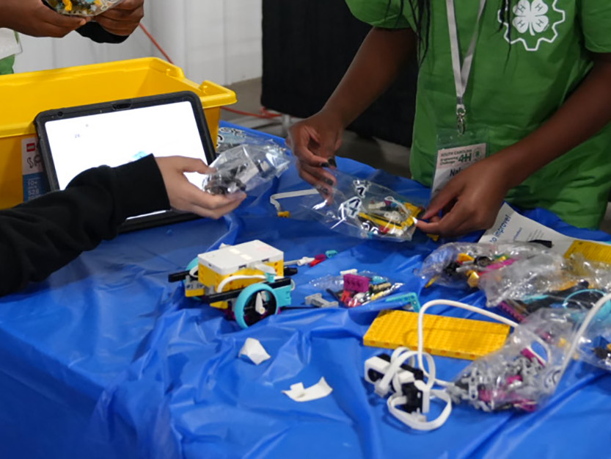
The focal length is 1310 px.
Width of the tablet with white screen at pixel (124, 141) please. ~0.23 m
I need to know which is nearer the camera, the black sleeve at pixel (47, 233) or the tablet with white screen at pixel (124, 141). the black sleeve
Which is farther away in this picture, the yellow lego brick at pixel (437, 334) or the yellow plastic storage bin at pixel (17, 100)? the yellow plastic storage bin
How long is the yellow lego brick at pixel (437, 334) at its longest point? ~0.15 m
